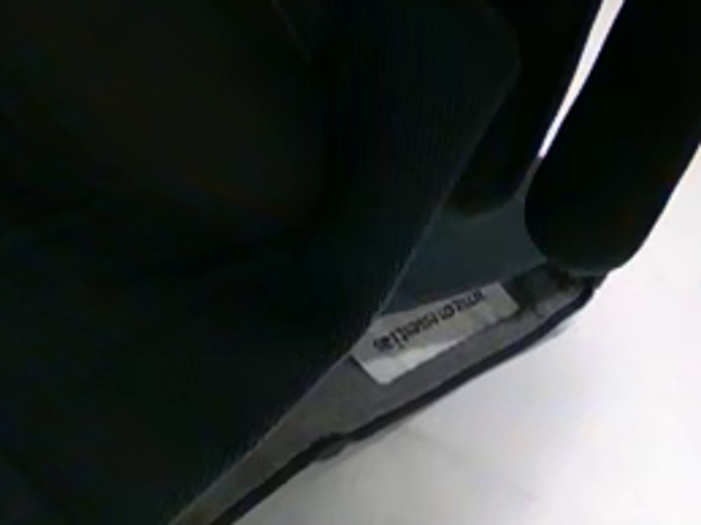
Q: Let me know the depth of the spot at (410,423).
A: Estimated at 26.6 cm.
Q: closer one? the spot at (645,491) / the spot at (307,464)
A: The spot at (307,464).
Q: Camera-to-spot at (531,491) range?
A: The camera is 27.6 cm from the spot at (531,491).
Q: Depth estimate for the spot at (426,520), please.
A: Roughly 24.9 cm.
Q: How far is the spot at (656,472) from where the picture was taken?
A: I'd estimate 31.5 cm.
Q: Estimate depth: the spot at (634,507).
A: 29.8 cm.
